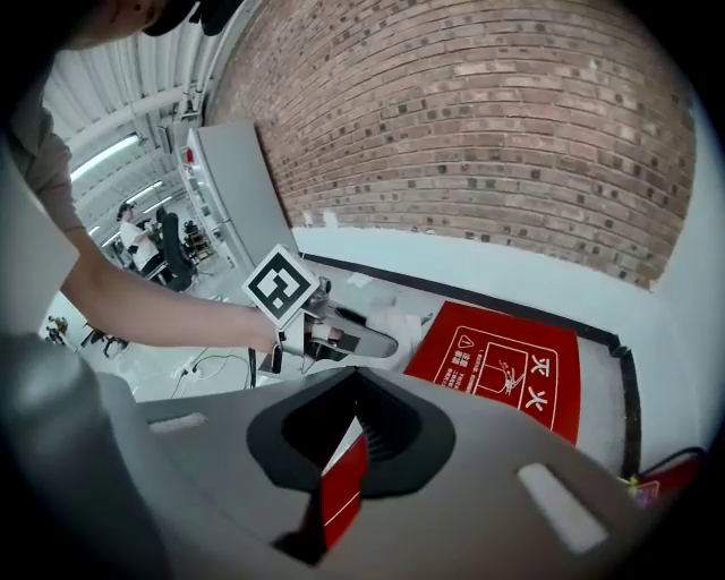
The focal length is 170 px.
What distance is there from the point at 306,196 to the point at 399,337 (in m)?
1.43

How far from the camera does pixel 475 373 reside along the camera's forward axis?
0.471 feet

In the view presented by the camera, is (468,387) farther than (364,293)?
No

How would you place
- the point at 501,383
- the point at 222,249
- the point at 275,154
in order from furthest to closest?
the point at 222,249
the point at 275,154
the point at 501,383

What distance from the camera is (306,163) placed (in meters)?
1.08

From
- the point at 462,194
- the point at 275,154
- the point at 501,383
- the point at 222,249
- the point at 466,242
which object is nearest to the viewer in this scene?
the point at 501,383

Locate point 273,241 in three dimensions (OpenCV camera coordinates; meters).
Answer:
(-0.841, -0.415, 1.559)

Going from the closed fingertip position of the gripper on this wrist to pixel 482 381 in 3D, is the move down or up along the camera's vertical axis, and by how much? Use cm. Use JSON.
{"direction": "down", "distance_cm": 4.3}

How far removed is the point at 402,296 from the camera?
1034 mm

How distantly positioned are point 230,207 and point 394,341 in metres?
1.62

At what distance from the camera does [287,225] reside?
163.5 centimetres

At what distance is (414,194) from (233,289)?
193.2 centimetres

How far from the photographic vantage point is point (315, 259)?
1.67 m

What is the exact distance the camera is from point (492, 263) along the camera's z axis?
0.70m

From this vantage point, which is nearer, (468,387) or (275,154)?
(468,387)

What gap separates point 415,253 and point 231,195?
149.6 cm

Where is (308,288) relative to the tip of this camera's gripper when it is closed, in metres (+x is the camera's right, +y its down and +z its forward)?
(-0.043, -0.049, 0.061)

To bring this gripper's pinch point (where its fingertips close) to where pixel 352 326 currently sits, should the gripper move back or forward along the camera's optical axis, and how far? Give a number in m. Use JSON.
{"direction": "forward", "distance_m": 0.085}

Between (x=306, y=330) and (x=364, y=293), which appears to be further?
(x=364, y=293)

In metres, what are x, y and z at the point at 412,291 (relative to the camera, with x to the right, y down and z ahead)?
(0.335, 0.048, 1.044)

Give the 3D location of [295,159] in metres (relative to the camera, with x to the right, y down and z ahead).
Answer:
(-0.496, -0.968, 1.111)

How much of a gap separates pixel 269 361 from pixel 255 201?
161.4 centimetres

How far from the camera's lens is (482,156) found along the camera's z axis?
495mm

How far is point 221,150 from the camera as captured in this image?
3.064ft

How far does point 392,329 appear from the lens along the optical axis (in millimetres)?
203

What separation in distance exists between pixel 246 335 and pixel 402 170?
0.90m

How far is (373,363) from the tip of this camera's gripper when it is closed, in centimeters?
12.1
